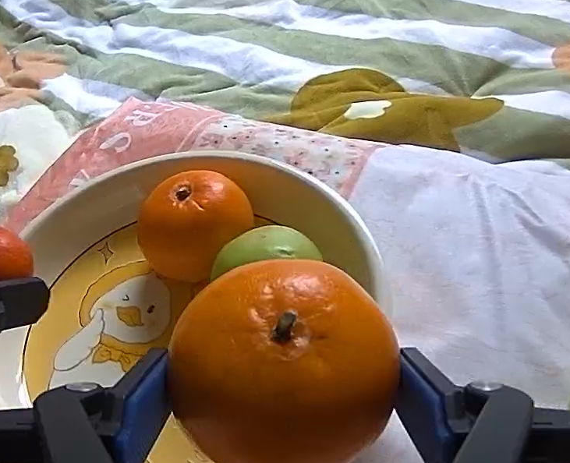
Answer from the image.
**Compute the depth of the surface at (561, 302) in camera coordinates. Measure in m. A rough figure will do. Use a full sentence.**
From the viewpoint of this photo, the surface at (561, 302) is 0.26 metres away.

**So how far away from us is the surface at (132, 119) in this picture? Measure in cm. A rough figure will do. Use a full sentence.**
The camera sees the surface at (132, 119) at a depth of 39 centimetres.

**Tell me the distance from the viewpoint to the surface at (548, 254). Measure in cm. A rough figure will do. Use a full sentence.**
The distance from the camera to the surface at (548, 254) is 28 centimetres.

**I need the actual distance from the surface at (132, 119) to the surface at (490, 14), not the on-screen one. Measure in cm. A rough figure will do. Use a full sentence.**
The actual distance between the surface at (132, 119) and the surface at (490, 14) is close to 61 centimetres.

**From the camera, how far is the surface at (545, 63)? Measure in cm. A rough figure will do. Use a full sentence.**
The camera is separated from the surface at (545, 63) by 70 centimetres.

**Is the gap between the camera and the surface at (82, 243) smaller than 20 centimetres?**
No

